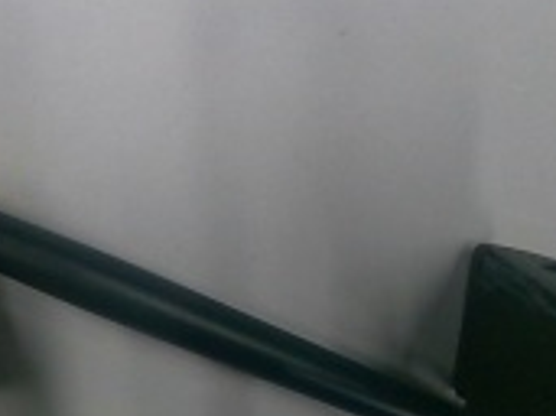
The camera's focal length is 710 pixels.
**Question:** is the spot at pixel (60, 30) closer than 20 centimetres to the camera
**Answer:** Yes.

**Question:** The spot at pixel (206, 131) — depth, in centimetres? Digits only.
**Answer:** 9.6

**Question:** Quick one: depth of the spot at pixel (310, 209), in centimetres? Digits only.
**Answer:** 10.0

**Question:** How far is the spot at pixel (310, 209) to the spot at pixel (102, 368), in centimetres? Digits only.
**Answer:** 3.8

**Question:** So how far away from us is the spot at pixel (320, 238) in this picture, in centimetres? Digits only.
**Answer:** 10.1

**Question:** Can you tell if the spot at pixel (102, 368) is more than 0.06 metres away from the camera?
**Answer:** Yes.

